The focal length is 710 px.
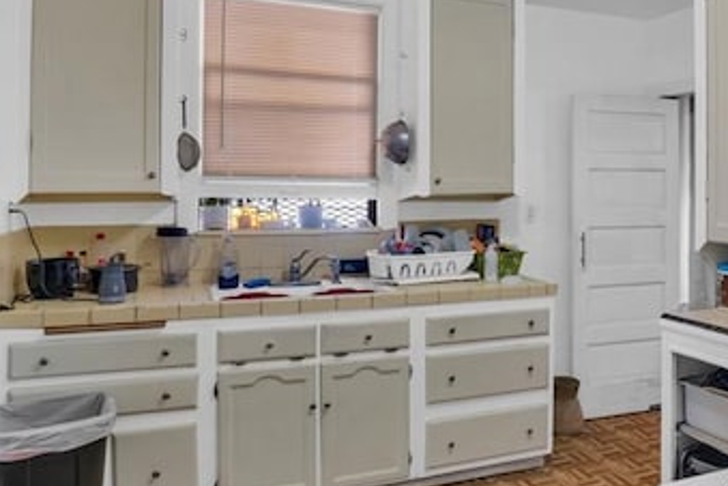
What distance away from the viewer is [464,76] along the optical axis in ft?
11.8

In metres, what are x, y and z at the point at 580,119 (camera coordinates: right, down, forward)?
(1.32, -0.75, 4.10)

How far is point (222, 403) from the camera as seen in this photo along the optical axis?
3063 mm

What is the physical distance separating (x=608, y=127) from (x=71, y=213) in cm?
294

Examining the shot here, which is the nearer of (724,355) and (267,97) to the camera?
(724,355)

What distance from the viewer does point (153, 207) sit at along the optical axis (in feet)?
11.6

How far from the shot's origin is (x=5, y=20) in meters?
2.87

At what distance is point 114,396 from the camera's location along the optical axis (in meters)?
2.95

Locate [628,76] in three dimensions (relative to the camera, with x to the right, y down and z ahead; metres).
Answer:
(1.74, -1.10, 4.39)

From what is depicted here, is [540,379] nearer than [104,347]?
No

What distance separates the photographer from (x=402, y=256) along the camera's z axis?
347 cm

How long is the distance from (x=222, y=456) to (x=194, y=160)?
4.35 ft

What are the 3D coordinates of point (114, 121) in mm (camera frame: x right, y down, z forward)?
(-1043, -530, 3192)

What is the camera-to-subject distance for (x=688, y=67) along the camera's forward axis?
405cm

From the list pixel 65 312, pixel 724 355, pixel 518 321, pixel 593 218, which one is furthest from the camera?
pixel 593 218

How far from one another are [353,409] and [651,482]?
1477mm

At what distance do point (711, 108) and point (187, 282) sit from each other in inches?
99.1

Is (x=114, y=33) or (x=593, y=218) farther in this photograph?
(x=593, y=218)

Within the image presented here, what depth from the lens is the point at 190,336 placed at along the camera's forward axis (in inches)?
119

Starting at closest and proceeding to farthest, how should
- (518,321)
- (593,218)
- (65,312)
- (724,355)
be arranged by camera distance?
1. (724,355)
2. (65,312)
3. (518,321)
4. (593,218)

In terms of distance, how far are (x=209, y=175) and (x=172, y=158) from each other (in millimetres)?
304

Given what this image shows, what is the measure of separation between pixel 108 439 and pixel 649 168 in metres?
3.27

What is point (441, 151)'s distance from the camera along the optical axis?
360 centimetres
